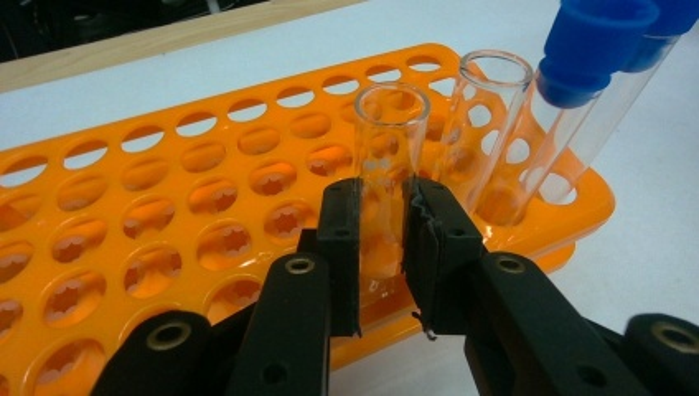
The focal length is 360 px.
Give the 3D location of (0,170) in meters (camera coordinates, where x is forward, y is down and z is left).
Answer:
(0.142, -0.011, 0.139)

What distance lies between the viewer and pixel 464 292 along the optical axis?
7.2 centimetres

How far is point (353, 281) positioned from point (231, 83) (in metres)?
0.223

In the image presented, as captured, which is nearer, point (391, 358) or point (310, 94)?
point (391, 358)

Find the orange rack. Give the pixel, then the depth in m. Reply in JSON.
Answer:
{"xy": [165, 215], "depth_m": 0.130}

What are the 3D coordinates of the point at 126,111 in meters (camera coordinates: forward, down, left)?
(0.240, -0.059, 0.151)

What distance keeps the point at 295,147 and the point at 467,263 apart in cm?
9.2

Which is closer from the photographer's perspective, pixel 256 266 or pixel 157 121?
pixel 256 266

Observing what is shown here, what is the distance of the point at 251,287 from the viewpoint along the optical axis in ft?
0.358

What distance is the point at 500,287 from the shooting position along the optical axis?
0.202 ft

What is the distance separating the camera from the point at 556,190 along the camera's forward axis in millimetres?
122

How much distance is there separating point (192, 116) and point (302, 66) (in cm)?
12.9

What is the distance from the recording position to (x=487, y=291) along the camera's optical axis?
0.064m

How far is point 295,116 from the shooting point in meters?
0.157

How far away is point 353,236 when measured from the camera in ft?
0.241

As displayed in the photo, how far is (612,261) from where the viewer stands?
6.35 inches

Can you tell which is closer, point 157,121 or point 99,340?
point 99,340

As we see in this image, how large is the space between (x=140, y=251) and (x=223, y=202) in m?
0.032
